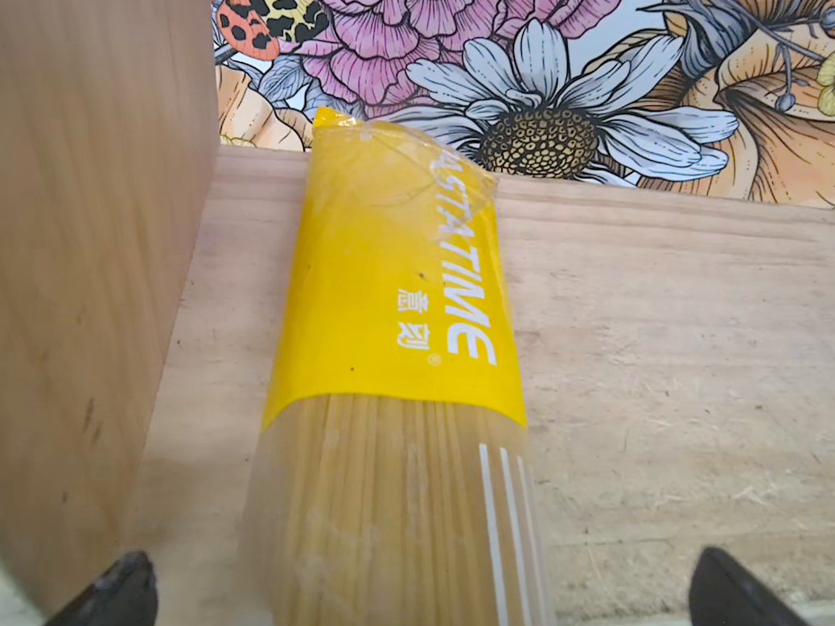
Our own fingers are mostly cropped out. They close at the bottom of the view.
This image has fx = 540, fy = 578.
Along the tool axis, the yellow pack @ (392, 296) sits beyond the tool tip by 0.083 m.
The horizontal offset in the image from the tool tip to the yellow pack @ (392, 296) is 0.009 m to the left.
